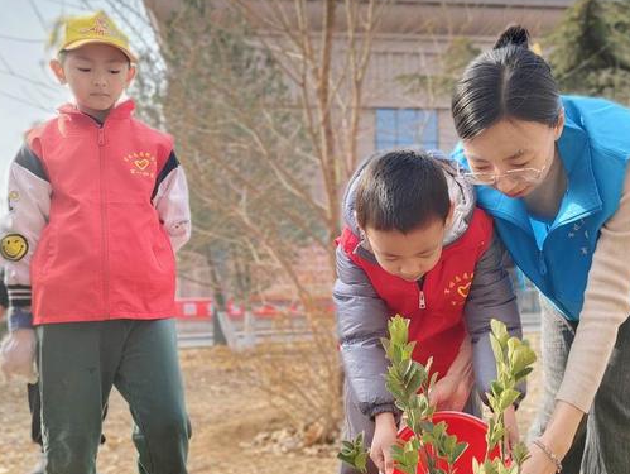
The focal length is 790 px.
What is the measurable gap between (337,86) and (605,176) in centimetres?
308

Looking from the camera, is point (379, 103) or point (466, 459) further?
point (379, 103)

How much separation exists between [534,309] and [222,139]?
8.04 metres

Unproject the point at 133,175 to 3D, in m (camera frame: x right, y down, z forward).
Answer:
(-0.53, -0.18, 2.37)

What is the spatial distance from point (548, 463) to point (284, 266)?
126 inches

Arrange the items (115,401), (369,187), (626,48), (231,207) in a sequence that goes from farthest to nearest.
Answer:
(626,48)
(115,401)
(231,207)
(369,187)

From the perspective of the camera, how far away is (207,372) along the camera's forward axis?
9.57 m

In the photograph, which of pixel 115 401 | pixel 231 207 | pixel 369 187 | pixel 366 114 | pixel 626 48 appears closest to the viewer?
pixel 369 187

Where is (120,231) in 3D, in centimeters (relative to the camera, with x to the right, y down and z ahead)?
(-55, -1, 229)

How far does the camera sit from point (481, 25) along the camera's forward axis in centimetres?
569

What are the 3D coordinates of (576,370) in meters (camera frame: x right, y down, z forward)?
(0.54, 0.28, 1.60)

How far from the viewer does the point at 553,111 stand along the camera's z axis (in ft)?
5.37

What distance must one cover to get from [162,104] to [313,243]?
1.36m

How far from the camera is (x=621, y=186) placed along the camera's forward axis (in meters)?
1.69

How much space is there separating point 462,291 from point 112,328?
1031mm

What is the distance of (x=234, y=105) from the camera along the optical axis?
4.98 meters

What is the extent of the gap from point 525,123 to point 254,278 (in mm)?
4229

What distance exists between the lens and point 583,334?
1621mm

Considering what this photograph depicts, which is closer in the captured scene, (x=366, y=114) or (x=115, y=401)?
(x=366, y=114)

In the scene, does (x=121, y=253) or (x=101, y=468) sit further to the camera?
(x=101, y=468)

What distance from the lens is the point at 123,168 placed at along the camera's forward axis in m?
2.36

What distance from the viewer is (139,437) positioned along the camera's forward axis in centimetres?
232

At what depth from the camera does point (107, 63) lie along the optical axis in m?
2.38
